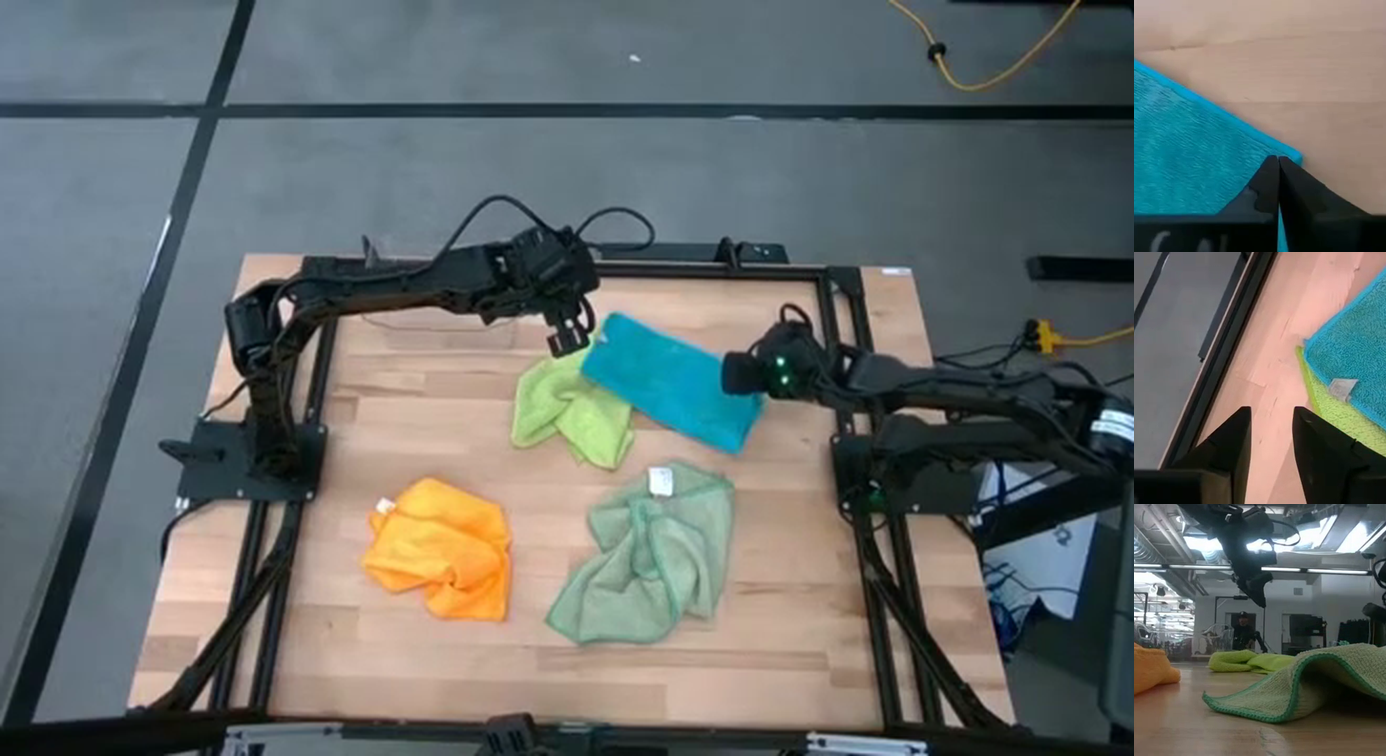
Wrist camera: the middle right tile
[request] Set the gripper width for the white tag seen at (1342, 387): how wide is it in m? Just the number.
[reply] 0.019
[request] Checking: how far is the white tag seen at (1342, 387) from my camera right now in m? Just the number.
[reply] 0.241
